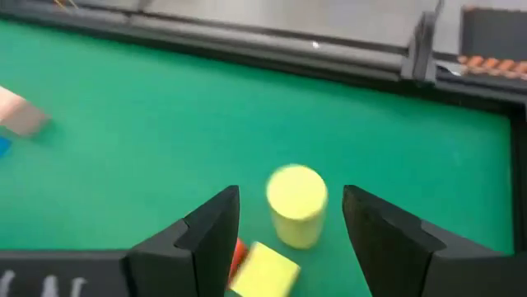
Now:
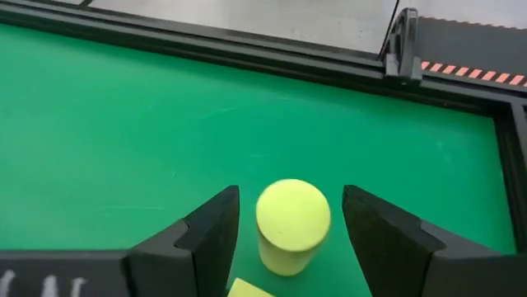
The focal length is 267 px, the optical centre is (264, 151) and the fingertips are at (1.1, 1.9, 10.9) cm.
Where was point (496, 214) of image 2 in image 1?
[498, 209]
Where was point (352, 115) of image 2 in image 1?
[367, 115]
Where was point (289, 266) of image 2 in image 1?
[301, 239]
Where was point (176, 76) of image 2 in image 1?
[215, 79]
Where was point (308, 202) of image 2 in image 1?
[310, 185]
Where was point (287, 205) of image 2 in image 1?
[293, 186]
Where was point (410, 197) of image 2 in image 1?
[415, 190]
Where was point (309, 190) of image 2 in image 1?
[311, 175]
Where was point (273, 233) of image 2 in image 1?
[283, 210]
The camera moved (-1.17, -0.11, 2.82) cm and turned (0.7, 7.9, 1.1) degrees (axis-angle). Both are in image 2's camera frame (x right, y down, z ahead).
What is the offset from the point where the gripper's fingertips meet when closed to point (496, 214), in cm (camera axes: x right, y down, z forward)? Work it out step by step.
In image 1: (498, 209)
Lens distortion: small
Corrected for the turn = (498, 209) rotated by (-0.7, -7.9, -1.1) degrees = (441, 203)
Shift in x = 441 - 496 = -55 px
Pixels from centre = 441 - 264 = 177 px
Depth = (focal length * move right - pixels from centre * move ahead) / shift = (267 * (-1.17) - 177 * 2.82) / (-55) = (-312.39 - 499.14) / (-55) = -811.53 / (-55) = 14.8 cm
Right of the camera ~ 13.1 cm
Down from the camera ~ 3.5 cm
From the fingertips = (right, down, depth) - fingertips = (13.1, 3.5, 14.8) - (1.1, 1.9, 10.9) = (12.0, 1.6, 3.9) cm
Is that point where the fingertips would close? no
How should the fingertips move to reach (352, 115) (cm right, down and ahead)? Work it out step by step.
In image 1: (367, 115)
Lens distortion: small
Corrected for the turn = (367, 115) rotated by (-0.7, -7.9, -1.1) degrees = (326, 118)
Shift in x = 326 - 352 = -26 px
Pixels from centre = 326 - 264 = 62 px
Depth = (focal length * move right - pixels from centre * move ahead) / shift = (267 * (-1.17) - 62 * 2.82) / (-26) = (-312.39 - 174.84) / (-26) = -487.23 / (-26) = 18.7 cm
Right of the camera = (x - centre x) * depth / focal length = (352 - 264) * 18.7 / 267 = 6.2 cm
Down from the camera = (y - centre y) * depth / focal length = (115 - 151) * 18.7 / 267 = -2.5 cm
From the fingertips = (right, down, depth) - fingertips = (6.2, -2.5, 18.7) - (1.1, 1.9, 10.9) = (5.1, -4.4, 7.8) cm
Is that point where the fingertips would close? no
